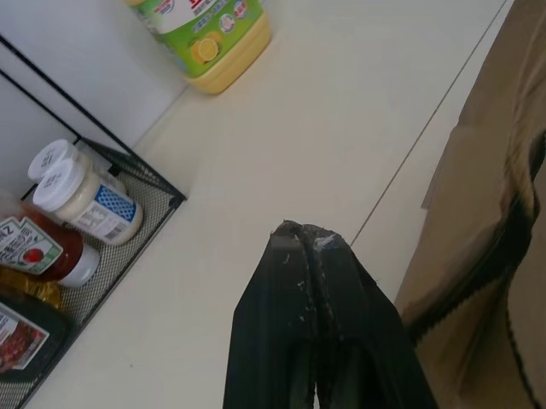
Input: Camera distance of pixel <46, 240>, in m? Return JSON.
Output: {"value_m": 0.336}
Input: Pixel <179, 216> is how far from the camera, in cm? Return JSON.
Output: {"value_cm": 36.8}
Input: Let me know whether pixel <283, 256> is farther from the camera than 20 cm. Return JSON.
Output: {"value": false}
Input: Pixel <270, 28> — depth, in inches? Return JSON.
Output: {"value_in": 18.8}
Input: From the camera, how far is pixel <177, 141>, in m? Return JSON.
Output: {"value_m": 0.456}
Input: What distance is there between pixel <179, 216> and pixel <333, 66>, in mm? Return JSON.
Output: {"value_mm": 244}
